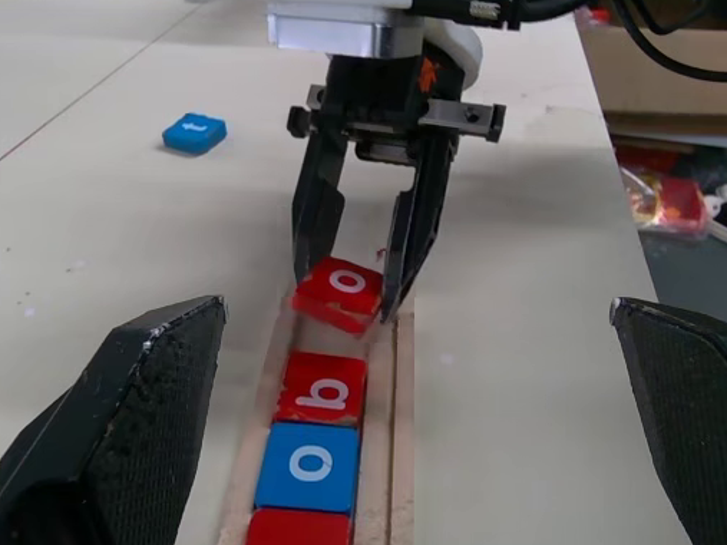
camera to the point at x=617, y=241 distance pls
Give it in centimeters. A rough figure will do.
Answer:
30 centimeters.
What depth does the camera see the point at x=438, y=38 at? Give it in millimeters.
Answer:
223 millimeters.
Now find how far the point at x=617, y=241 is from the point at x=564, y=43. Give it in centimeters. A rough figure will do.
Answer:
31 centimeters.
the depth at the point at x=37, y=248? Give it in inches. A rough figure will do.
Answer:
11 inches.
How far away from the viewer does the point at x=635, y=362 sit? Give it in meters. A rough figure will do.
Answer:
0.09 meters.
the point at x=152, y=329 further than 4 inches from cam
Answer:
No.
